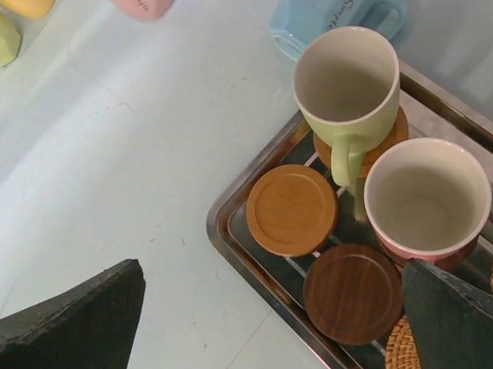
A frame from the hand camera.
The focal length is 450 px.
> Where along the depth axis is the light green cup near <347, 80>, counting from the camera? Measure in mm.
Approximately 377 mm
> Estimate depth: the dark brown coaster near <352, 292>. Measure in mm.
Approximately 400 mm
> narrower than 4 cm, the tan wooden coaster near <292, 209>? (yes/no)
No
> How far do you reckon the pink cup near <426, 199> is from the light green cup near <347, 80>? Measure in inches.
Approximately 4.9 in
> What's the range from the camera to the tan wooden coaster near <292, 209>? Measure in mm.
Approximately 432 mm
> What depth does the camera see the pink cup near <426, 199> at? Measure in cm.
Approximately 39.4 cm
